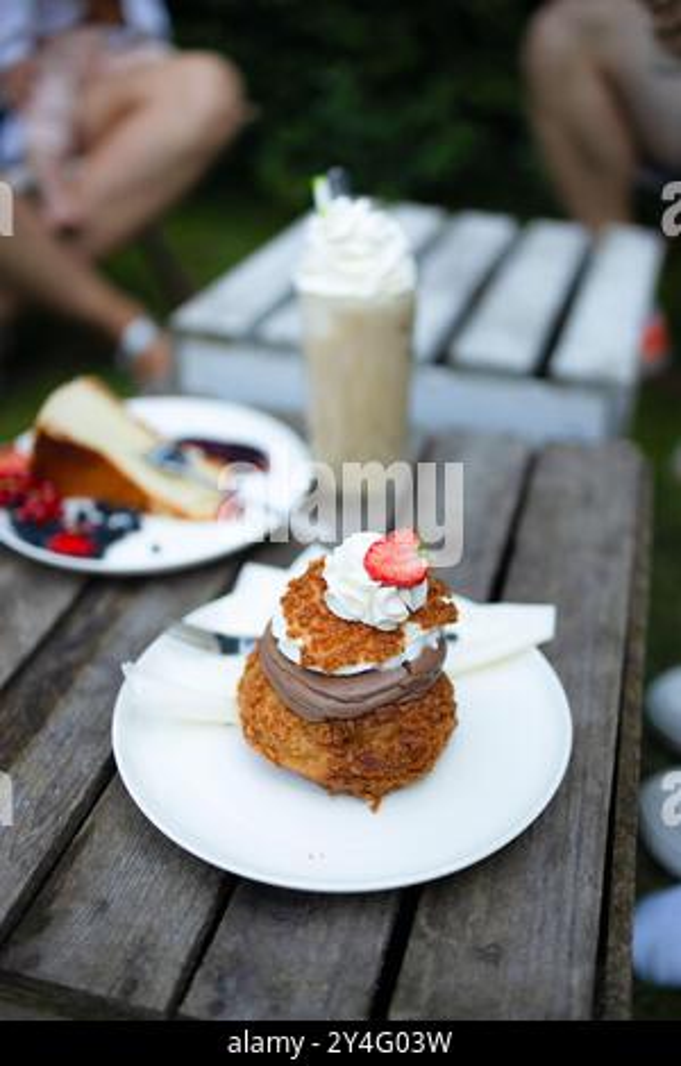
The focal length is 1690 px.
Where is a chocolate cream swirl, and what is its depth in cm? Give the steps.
Pixel: (348, 688)
Edges: (271, 683), (436, 679)
Size in the image = √((436 - 271)² + (683 - 679)²) = 165 px
Real size ≈ 7.3 cm
Distance from the camera = focal length · real size / size in the image = 1690 · 7.3 / 165 = 74.8 cm
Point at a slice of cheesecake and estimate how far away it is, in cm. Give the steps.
Pixel: (116, 457)
Edges: (39, 413), (216, 511)
Size in the image = √((216 - 39)² + (511 - 413)²) = 202 px
Real size ≈ 12.1 cm
Distance from the camera = focal length · real size / size in the image = 1690 · 12.1 / 202 = 101.2 cm
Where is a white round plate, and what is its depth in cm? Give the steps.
Pixel: (346, 828)
Edges: (137, 801), (564, 774)
Size in the image = √((564 - 137)² + (801 - 774)²) = 428 px
Real size ≈ 19.3 cm
Distance from the camera = focal length · real size / size in the image = 1690 · 19.3 / 428 = 76.2 cm
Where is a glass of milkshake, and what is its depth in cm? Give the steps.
Pixel: (357, 334)
Edges: (355, 200), (359, 461)
Size in the image = √((359 - 355)² + (461 - 200)²) = 261 px
Real size ≈ 15.6 cm
Distance from the camera = focal length · real size / size in the image = 1690 · 15.6 / 261 = 101.0 cm
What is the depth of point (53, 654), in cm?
89.1
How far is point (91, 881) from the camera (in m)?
0.752
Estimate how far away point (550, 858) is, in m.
0.765
